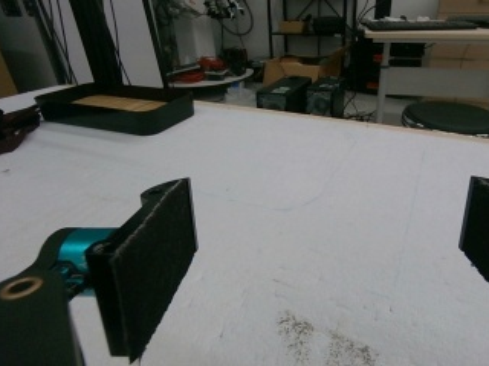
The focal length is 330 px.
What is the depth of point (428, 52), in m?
2.265
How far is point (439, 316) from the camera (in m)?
0.168
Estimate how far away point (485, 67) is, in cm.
212.1
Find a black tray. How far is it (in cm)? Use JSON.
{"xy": [136, 122], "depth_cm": 38.4}
